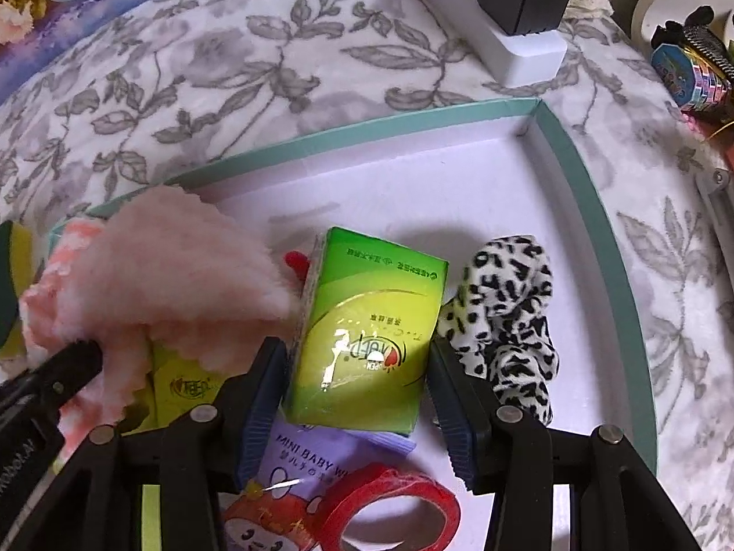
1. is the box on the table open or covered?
open, no lid on
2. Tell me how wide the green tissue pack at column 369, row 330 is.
4.1 cm
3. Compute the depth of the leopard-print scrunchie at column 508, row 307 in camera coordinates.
11.9 cm
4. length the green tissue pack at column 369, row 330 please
6.2 cm
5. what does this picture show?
a black gripper is around a green pack above a shallow white box with a few small household items in it.
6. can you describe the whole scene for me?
a shallow box with a teal rim sits on a white cloth with a grey floral pattern, and a black two-jaw gripper reaches in from the bottom. around the box's contents you can see fluffy pink fabric, a black and white spotted scrunchie, green packs, a purple baby wipes pack and a red roll of tape. a few other things, including a white object at the top, are partly visible around the edges.
